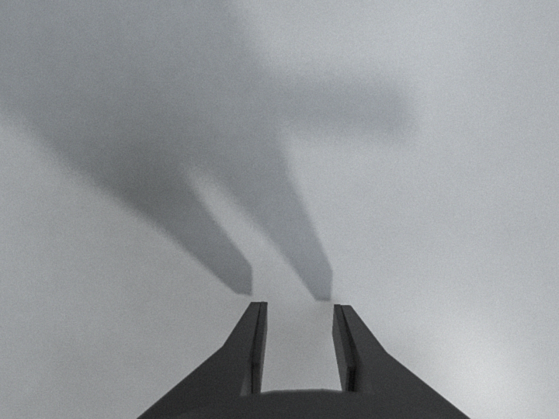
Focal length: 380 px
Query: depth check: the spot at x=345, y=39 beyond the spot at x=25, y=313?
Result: No.
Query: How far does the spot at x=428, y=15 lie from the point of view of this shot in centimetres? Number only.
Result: 8.6
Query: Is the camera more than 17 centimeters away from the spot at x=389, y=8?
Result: No.
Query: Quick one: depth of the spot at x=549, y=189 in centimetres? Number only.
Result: 9.5
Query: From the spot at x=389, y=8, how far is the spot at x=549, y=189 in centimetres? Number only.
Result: 6.0
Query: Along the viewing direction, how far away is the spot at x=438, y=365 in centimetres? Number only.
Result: 11.1
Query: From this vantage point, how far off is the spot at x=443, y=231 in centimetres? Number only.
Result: 10.0
